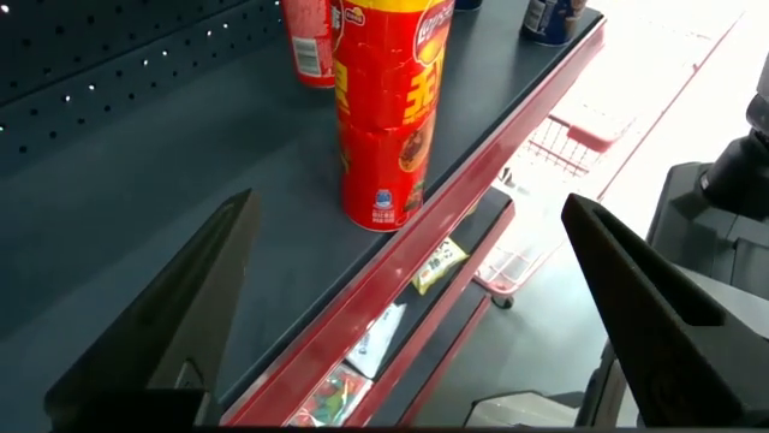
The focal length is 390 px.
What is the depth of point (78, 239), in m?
0.296
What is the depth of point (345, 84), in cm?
23.4
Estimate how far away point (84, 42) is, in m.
0.333
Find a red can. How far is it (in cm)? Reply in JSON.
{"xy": [391, 31], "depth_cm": 19.9}
